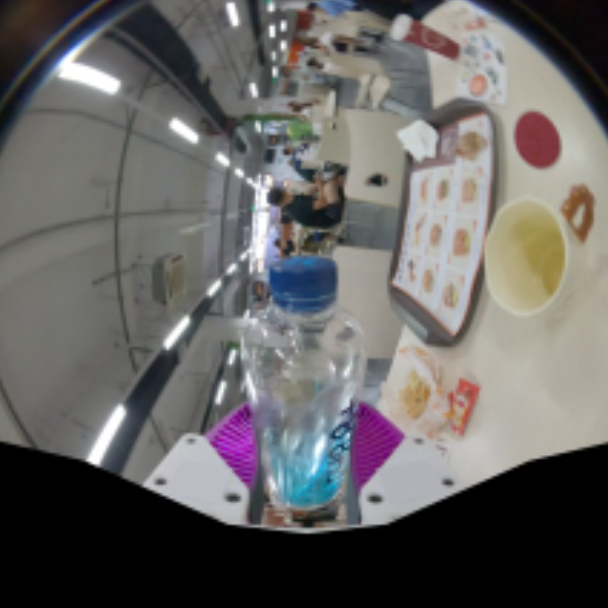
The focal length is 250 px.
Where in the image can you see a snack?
[575,205]

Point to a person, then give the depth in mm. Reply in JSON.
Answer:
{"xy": [322, 193], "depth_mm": 2246}

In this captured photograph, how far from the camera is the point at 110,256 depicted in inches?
110.03

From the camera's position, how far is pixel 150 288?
13.652ft

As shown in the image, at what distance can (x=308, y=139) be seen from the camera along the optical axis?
201.9 cm

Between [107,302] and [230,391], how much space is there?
5618mm

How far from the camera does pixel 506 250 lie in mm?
162

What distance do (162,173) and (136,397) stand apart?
3.92 meters

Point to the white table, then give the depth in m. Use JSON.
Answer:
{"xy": [517, 359], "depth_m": 0.202}

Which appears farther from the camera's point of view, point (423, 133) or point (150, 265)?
point (150, 265)

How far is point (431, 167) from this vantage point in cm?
38.3

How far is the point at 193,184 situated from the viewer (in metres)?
5.07

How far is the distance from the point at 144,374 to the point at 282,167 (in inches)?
252.75

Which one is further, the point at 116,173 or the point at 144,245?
the point at 144,245

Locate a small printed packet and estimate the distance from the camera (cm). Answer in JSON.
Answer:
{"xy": [417, 391], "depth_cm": 36.6}

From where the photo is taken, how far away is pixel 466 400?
0.906 ft

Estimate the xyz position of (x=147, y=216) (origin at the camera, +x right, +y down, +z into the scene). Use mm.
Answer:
(-2802, -1565, 3635)

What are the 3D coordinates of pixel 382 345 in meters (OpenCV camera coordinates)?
(0.259, 0.137, 0.791)

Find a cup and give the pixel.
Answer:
(529, 256)

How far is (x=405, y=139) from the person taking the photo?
0.42m

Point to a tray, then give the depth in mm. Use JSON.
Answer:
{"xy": [445, 216], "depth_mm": 355}

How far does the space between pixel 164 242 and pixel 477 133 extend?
530.7cm

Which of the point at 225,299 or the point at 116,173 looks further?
the point at 225,299
